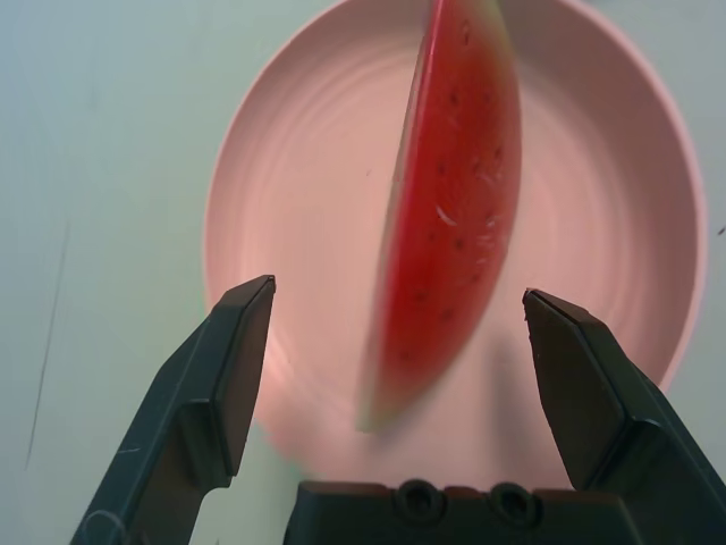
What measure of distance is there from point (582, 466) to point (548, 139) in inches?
4.14

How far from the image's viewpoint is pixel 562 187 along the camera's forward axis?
14.9 centimetres

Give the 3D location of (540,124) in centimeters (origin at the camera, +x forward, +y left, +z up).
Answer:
(15.0, -6.0, 5.1)

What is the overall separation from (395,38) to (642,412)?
0.15 m

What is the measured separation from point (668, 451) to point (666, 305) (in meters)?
0.07

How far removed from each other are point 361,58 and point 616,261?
0.12 meters

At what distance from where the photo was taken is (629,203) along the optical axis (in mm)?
138

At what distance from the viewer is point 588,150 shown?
0.473 feet

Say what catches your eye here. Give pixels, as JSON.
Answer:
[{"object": "pale pink round plate", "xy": [300, 204]}, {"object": "red watermelon wedge", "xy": [453, 216]}]

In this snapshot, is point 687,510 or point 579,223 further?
point 579,223

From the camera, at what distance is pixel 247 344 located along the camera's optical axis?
3.86 inches

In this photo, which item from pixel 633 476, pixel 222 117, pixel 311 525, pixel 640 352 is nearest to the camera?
pixel 311 525

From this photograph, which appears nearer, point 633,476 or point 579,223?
point 633,476

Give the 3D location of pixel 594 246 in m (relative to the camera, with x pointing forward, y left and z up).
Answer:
(0.145, -0.076, 0.009)

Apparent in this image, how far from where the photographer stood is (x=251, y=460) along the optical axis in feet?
0.69

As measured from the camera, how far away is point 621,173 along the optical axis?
0.455 ft

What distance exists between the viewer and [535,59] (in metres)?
0.15

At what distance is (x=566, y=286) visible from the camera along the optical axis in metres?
0.15
